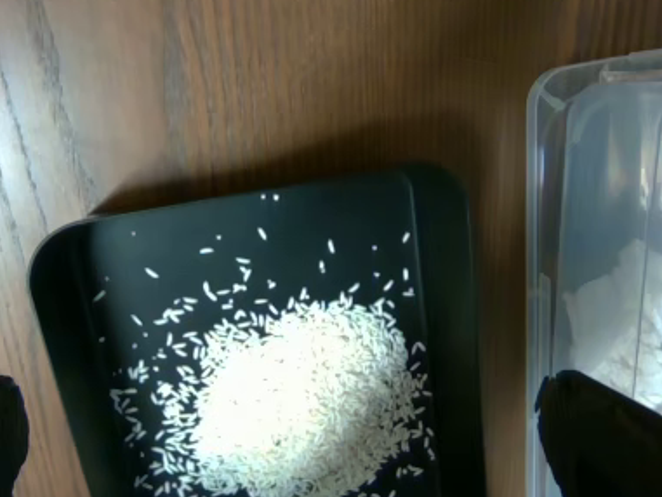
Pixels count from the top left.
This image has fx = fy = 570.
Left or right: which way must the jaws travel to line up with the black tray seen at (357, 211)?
From what I can see, right.
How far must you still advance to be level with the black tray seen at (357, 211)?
Approx. 17.9 centimeters.
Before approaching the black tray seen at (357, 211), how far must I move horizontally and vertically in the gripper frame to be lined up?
Go 3.8 centimeters to the right and 5.4 centimeters down.
